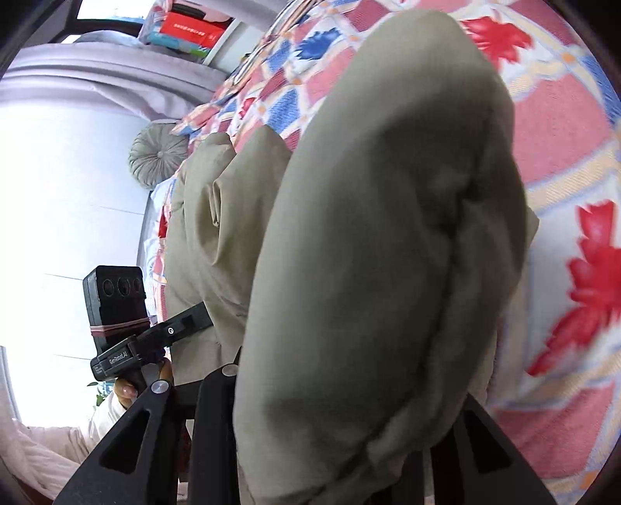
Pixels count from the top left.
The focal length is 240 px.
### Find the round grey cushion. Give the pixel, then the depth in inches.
x=156, y=155, 37 in

